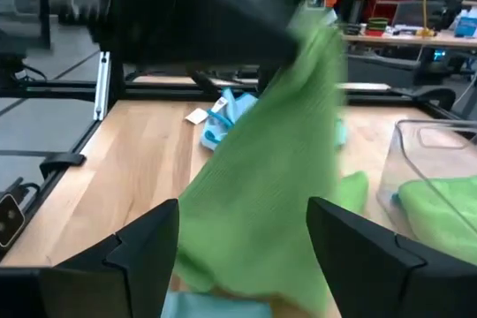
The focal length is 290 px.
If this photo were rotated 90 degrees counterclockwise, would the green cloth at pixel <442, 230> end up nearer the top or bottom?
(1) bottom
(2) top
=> (2)
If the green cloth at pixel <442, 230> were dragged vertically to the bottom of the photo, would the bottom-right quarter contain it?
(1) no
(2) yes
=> (2)
